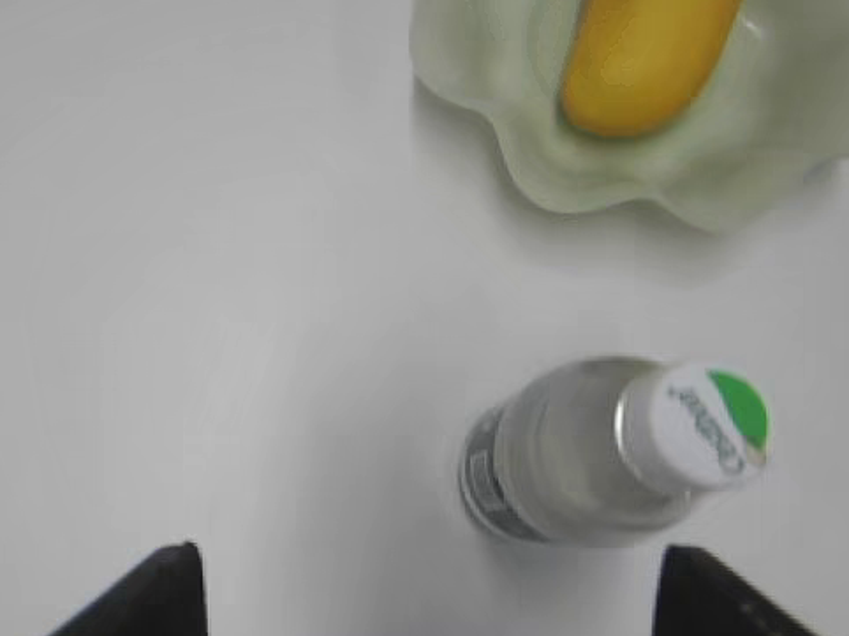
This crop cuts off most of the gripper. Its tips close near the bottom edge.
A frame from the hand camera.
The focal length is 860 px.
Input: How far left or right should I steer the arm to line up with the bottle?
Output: 5 cm right
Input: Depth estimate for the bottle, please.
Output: about 23 cm
